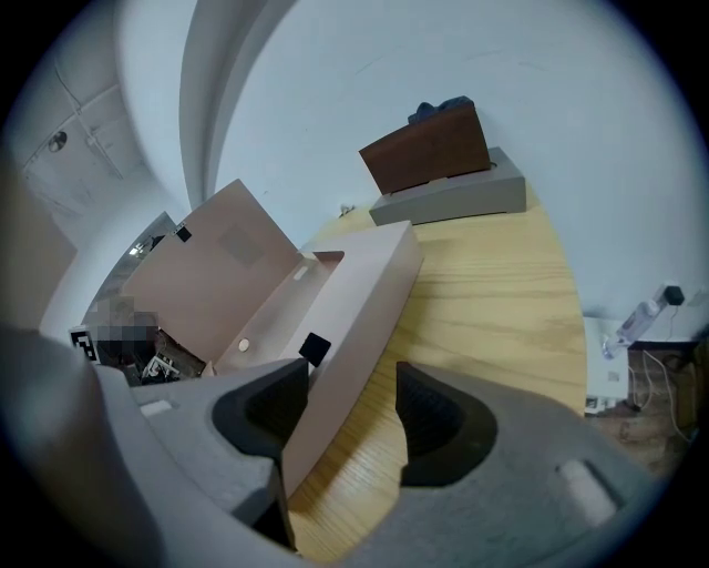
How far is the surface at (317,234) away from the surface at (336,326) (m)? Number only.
0.520

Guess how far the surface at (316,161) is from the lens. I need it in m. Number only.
0.460

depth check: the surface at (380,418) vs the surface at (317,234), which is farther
surface at (317,234)

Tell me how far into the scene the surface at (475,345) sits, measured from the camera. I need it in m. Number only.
0.109

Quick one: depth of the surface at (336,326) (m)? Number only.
0.114

